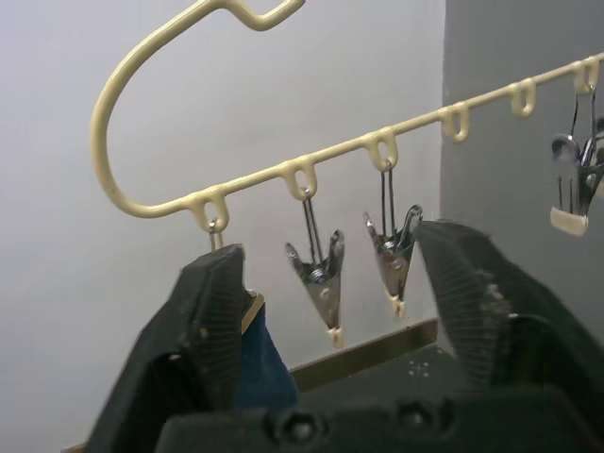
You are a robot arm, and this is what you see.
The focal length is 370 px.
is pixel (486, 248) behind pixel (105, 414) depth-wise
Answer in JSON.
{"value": true}
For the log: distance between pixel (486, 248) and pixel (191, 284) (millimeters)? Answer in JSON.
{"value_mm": 65}
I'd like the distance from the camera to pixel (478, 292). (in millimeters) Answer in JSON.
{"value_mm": 71}
